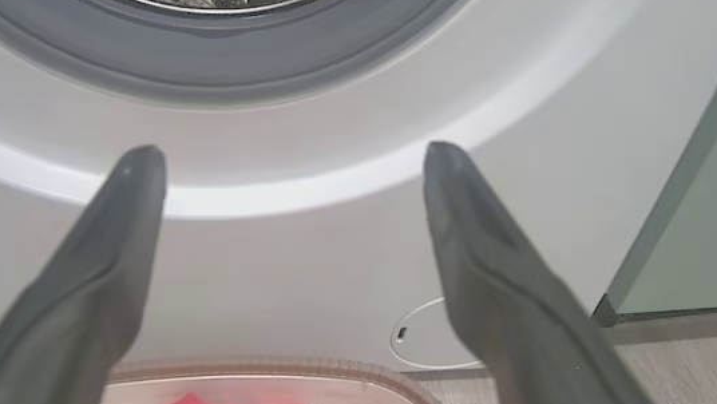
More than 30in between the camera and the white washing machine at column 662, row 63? No.
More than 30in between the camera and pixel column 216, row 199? No.
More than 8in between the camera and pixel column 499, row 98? Yes.
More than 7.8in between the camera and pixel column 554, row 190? Yes.
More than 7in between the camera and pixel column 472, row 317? No.
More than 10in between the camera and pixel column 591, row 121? Yes.
